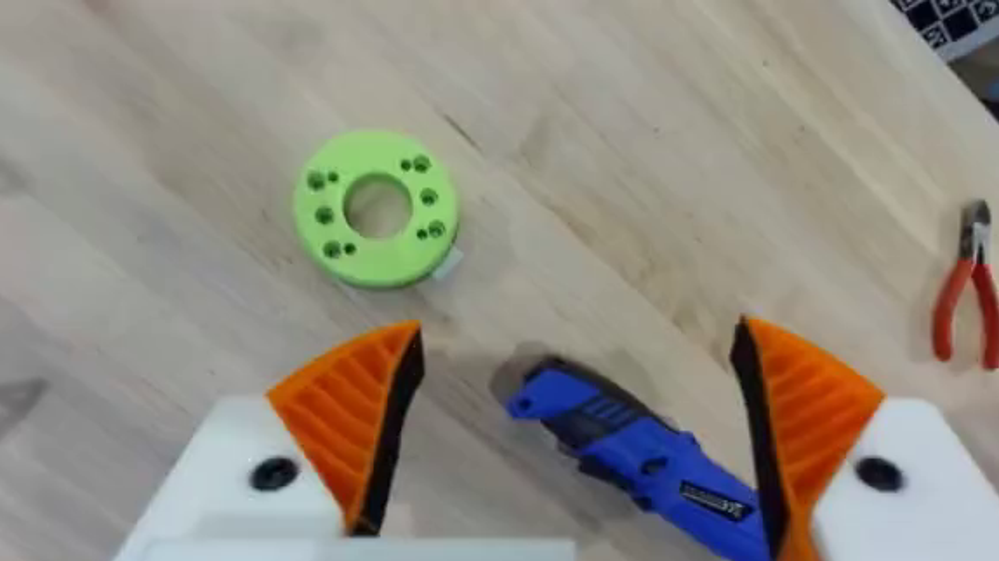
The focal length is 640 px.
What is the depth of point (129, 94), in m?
0.34
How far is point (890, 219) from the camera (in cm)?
48.0
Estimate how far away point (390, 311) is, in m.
0.37
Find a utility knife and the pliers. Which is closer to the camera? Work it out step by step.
Utility knife: pixel (641, 461), depth ≈ 37.0 cm
Pliers: pixel (968, 285), depth ≈ 49.4 cm
Depths: 37.0 < 49.4
Answer: utility knife
